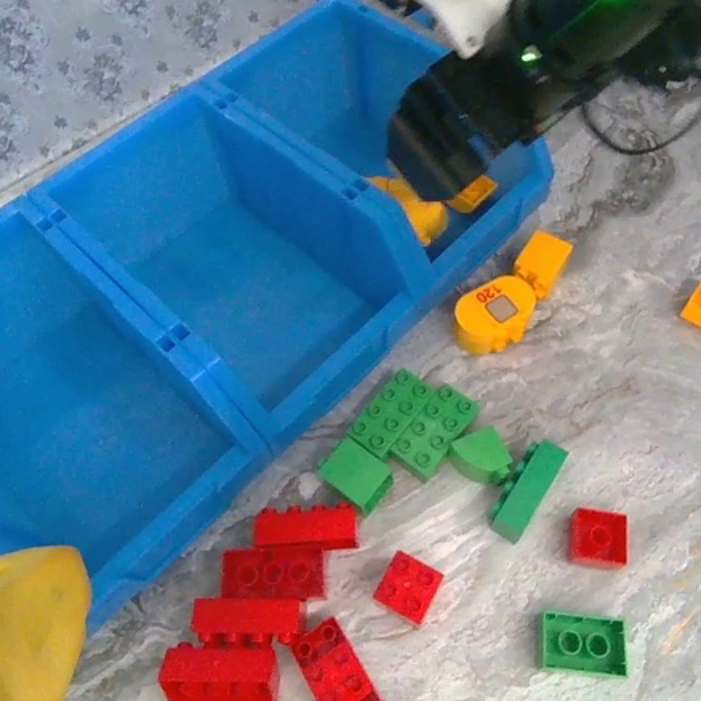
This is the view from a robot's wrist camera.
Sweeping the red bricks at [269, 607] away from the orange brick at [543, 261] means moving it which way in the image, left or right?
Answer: Left.
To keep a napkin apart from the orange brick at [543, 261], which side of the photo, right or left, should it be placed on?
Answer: Left.
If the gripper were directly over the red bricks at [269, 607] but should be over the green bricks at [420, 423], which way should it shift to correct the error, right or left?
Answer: Right.
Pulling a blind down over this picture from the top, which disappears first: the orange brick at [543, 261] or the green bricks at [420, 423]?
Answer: The orange brick.
